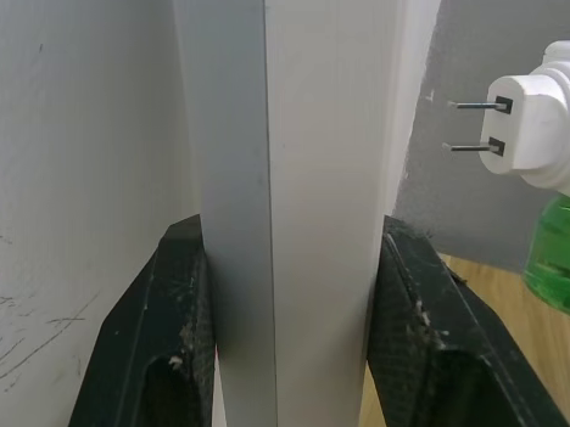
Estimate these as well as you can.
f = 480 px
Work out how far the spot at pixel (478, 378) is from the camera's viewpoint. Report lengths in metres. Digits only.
0.063
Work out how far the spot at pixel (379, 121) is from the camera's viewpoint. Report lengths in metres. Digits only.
0.064
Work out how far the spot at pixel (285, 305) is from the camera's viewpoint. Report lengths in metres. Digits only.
0.074
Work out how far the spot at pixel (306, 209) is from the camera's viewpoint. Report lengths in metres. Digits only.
0.067
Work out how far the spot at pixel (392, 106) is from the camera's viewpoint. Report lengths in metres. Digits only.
0.065
